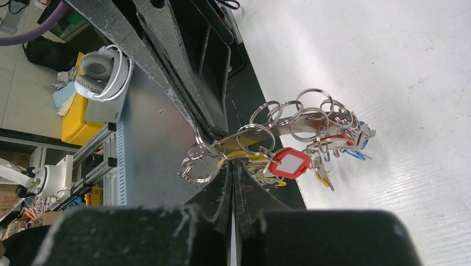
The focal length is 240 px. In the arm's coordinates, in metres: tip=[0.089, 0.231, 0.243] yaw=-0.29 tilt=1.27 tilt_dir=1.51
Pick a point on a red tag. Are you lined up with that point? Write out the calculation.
Red tag: at (289, 163)
Where the gripper would land if lowered vertically: (336, 189)
Gap right in the image ≈ 0.022 m (measured parallel to the ground, though from here the point appears left of the landing spot)
Gap up in the image ≈ 0.002 m
Image right, in the arm's axes = (cos(yaw), sin(yaw)) = (cos(-0.29), sin(-0.29)) = (0.958, -0.286)
Image up, in the arm's axes = (-sin(yaw), cos(yaw)) = (0.286, 0.958)
Move = gap right · image right + gap up · image up = 0.022 · (0.958, -0.286) + 0.002 · (0.286, 0.958) = (0.022, -0.004) m
New position = tip + move = (0.089, 0.231) + (0.022, -0.004) = (0.111, 0.227) m
Length of the move = √(0.022² + (-0.004)²) = 0.022 m
Lined up (within 0.02 m)? 0.022 ≥ 0.02, so no
